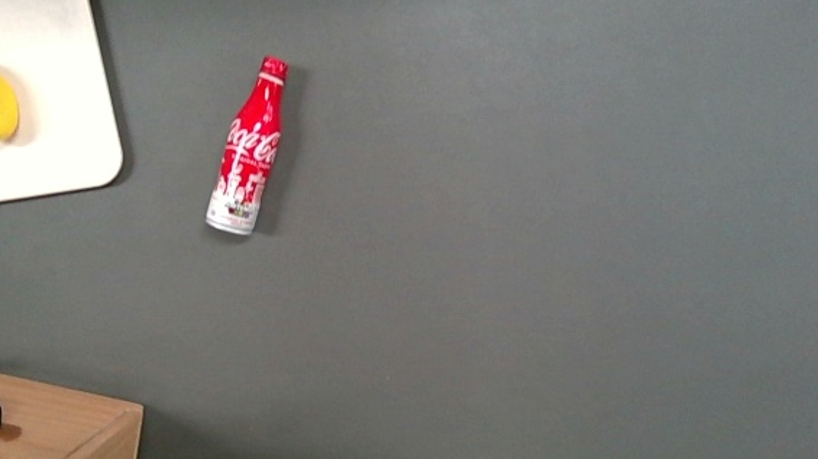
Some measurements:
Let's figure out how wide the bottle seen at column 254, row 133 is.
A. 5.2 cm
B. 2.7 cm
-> A.
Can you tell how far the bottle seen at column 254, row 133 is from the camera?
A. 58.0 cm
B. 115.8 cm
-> A.
